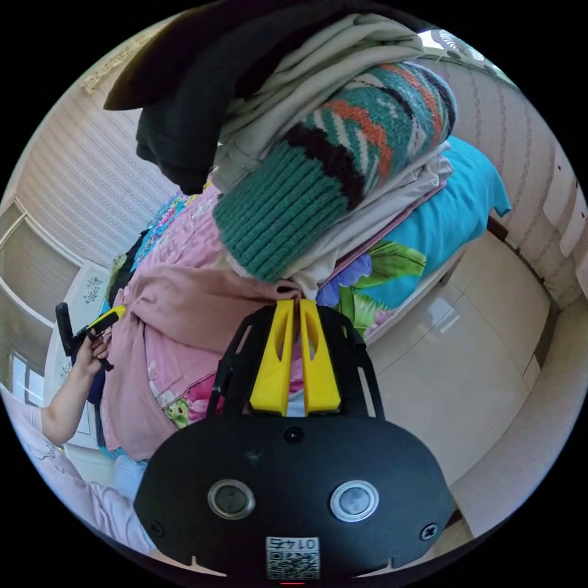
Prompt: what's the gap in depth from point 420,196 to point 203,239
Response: 256 millimetres

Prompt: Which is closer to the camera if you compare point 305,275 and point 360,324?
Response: point 305,275

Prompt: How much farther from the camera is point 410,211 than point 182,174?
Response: 58 millimetres

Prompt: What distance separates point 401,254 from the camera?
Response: 152 millimetres

